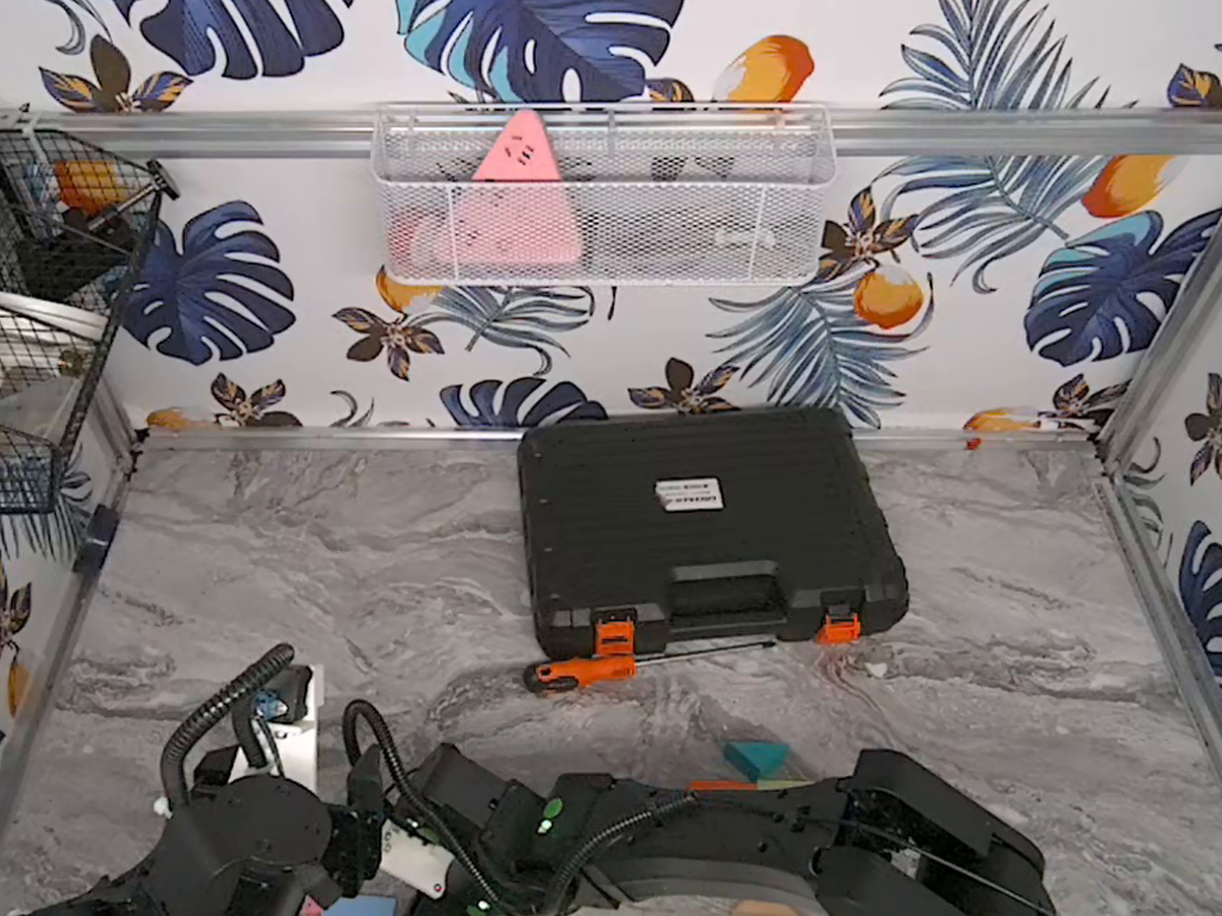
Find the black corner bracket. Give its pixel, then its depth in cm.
(106, 518), 116.3 cm
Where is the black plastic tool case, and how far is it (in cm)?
(653, 526), 108.5 cm
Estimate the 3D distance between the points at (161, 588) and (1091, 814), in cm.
94.3
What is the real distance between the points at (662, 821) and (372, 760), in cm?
18.7
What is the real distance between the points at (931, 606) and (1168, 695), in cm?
23.5
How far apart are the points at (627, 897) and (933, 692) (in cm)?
50.6
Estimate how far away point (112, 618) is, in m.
1.09
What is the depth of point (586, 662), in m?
1.03
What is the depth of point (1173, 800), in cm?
95.1
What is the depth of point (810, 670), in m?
1.04
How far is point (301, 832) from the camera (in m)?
0.50
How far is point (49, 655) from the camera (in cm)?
111.0
